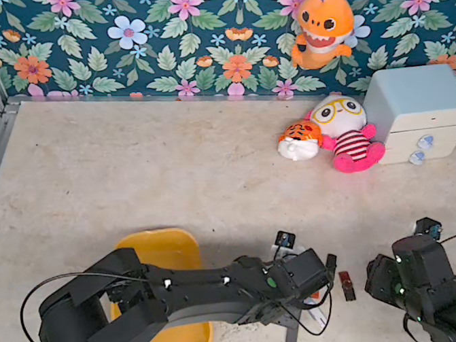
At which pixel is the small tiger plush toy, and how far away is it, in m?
(301, 139), 1.076 m
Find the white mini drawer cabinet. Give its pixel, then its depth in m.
(416, 114), 1.008 m
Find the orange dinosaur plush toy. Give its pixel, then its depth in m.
(325, 18), 0.979 m
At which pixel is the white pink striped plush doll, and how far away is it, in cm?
(339, 121), 109.9 cm
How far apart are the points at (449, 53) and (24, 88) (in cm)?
103.7
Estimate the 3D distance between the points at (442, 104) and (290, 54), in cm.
34.7
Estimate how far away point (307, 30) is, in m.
1.020
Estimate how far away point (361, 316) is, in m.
0.889
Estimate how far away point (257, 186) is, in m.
1.068
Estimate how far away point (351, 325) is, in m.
0.888
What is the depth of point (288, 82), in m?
1.236
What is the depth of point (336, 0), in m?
0.985
